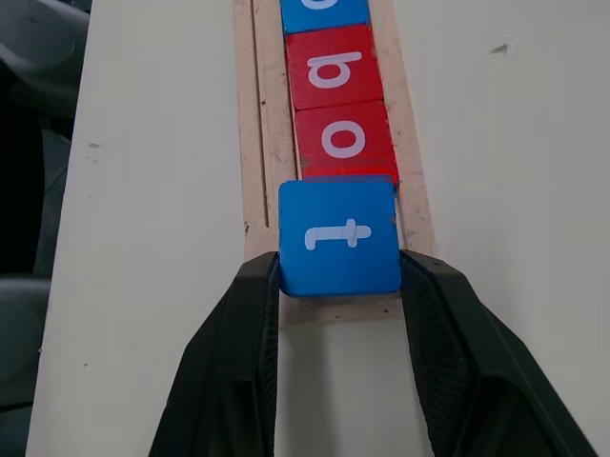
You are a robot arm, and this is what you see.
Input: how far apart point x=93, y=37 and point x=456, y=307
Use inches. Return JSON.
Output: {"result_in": 7.3}
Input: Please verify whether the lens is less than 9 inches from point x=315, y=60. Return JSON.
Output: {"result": true}
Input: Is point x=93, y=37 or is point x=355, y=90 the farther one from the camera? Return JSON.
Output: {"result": "point x=93, y=37"}
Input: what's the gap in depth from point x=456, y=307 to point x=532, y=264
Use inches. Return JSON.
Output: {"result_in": 2.1}
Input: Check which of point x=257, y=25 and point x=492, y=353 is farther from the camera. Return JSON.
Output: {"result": "point x=257, y=25"}
